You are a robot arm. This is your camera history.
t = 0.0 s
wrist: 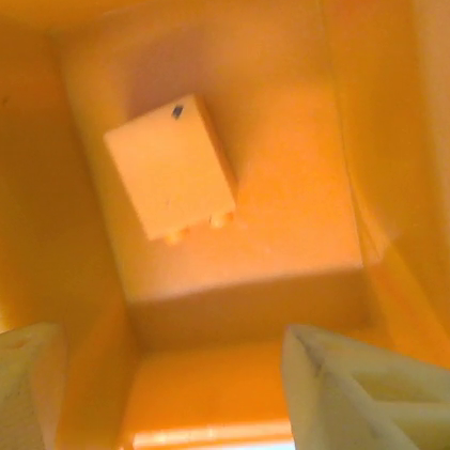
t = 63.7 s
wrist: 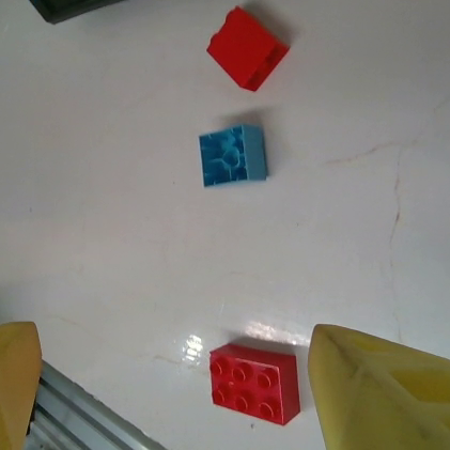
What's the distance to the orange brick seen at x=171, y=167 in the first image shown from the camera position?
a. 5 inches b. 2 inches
a
